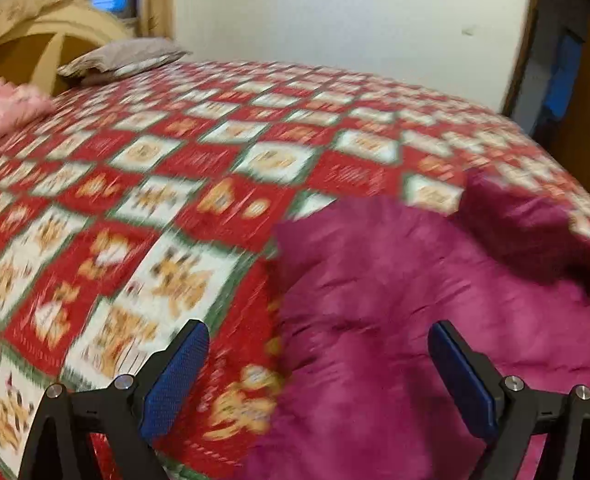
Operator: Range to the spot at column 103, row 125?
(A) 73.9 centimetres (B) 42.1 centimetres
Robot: (B) 42.1 centimetres
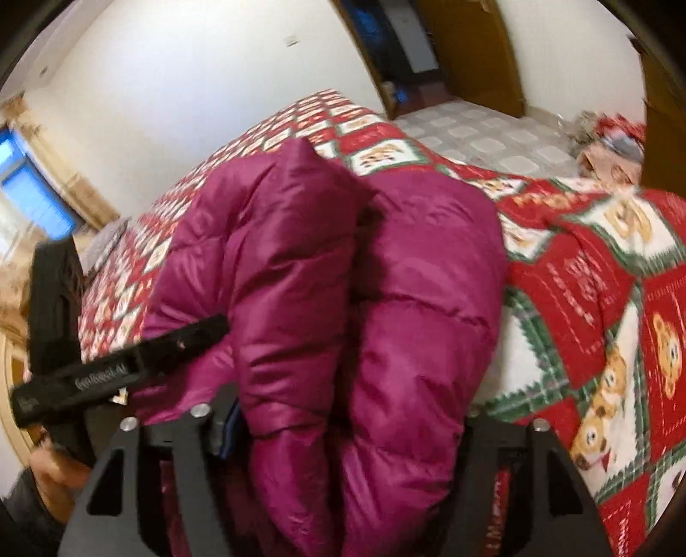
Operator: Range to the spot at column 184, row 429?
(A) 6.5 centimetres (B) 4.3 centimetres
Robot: (A) 6.5 centimetres
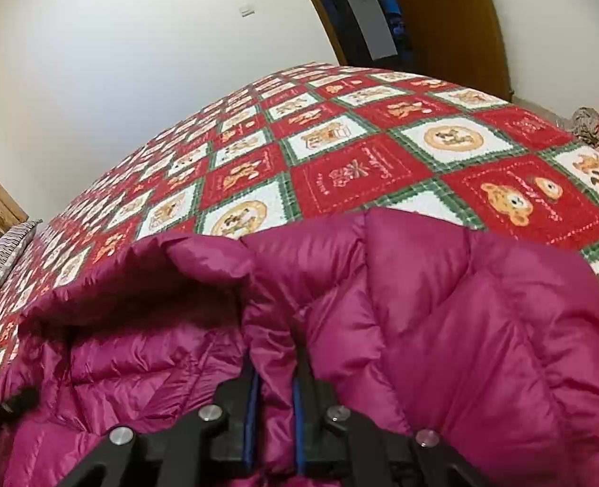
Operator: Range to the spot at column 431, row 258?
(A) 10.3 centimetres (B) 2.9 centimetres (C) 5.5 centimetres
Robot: (A) 10.3 centimetres
